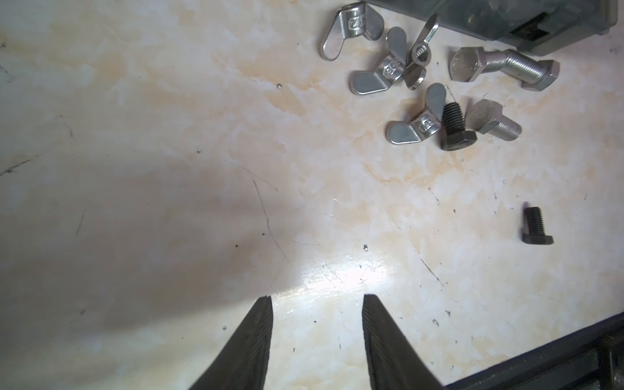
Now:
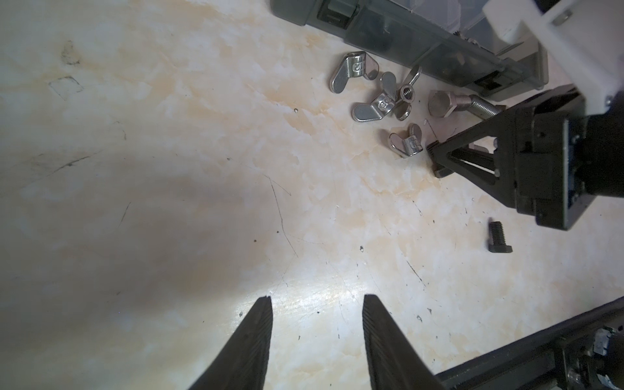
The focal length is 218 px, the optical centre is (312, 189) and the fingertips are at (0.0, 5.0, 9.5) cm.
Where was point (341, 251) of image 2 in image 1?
[341, 252]
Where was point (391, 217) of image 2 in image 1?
[401, 208]
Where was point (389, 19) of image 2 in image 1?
out of view
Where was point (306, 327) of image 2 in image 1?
[302, 338]
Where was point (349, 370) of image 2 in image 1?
[353, 382]
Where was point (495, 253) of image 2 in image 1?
[530, 244]
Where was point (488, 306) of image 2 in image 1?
[520, 305]
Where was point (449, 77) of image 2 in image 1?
[477, 28]
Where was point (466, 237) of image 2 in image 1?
[494, 227]
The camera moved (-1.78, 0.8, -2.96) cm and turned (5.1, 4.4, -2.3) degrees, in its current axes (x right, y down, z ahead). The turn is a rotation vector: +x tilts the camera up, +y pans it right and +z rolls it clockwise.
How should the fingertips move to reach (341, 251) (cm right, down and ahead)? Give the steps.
Same point in image 1: (341, 252)
Lens distortion: small
Corrected for the turn = (341, 252) rotated by (-5.1, -4.4, 2.3) degrees = (322, 274)
Parallax in y = 274 - 251 = 23 px
Pixels from centre = 274 - 189 = 85 px
Depth = (focal length * move down - pixels from centre * move ahead) / parallax = (218 * 0.8 - 85 * (-2.96)) / 23 = (174.4 - (-251.6)) / 23 = 426 / 23 = 18.5 cm
Right of the camera: about 2.4 cm
Down from the camera: about 5.0 cm
Offset = (right, down, depth) - fingertips = (2.4, 5.0, 18.5) - (0.0, 5.0, 9.5) = (2.4, 0.0, 9.0) cm
Would closing now pinch that exact spot? no
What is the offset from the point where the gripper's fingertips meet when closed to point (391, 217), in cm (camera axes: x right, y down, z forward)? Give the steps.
Same point in image 1: (401, 208)
Lens distortion: small, but non-square pixels can throw off triangulation
Depth by eye: about 20.6 cm
Right of the camera: about 7.4 cm
Down from the camera: about 2.5 cm
Offset = (right, down, depth) - fingertips = (7.4, 2.5, 20.6) - (0.0, 5.0, 9.5) = (7.4, -2.5, 11.1) cm
Would closing now pinch that exact spot? no
